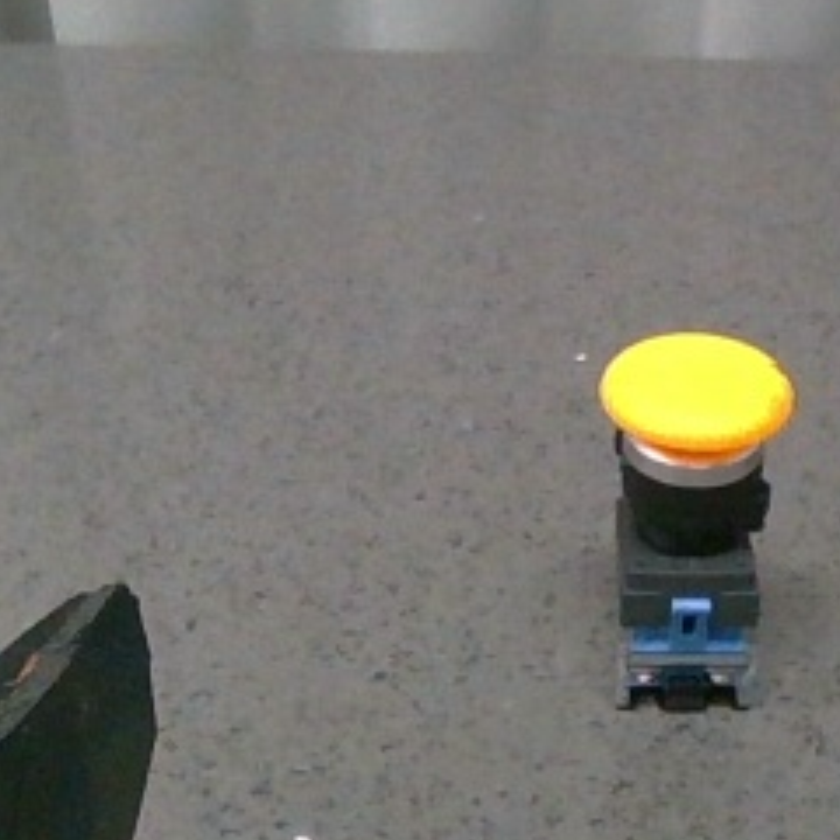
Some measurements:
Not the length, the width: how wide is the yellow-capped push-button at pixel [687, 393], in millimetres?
37 mm
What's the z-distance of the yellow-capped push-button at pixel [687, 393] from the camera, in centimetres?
27.7 cm
